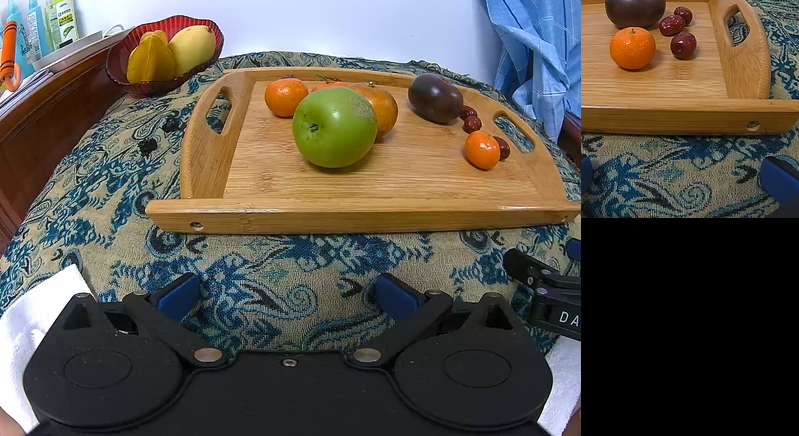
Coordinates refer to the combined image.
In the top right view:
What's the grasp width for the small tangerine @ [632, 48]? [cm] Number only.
3.7
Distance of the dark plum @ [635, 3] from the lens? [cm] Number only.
26.2
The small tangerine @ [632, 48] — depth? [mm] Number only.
207
